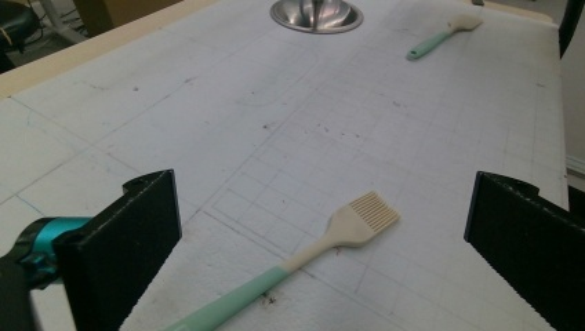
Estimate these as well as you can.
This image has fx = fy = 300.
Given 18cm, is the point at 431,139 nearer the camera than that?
no

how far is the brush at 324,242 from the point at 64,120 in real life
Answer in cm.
27.1cm

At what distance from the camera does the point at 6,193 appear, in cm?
22.6cm

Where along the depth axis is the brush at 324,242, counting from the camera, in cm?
20.9cm

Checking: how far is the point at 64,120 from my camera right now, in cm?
28.5cm

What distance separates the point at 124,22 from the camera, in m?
1.439m

